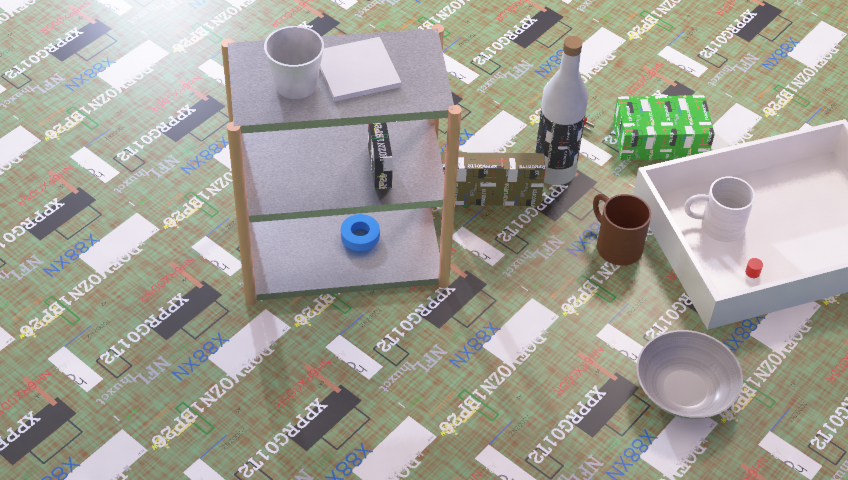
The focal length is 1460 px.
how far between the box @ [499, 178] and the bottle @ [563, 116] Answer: ~15cm
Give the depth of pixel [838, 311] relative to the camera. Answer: ~240cm
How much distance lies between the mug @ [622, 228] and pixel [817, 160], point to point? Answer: ~46cm
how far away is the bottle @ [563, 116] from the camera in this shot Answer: ~243cm
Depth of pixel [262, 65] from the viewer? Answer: ~215cm
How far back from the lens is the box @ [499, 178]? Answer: ~247cm
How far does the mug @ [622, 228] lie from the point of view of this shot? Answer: ~238cm
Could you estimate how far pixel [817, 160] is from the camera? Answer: ~261cm
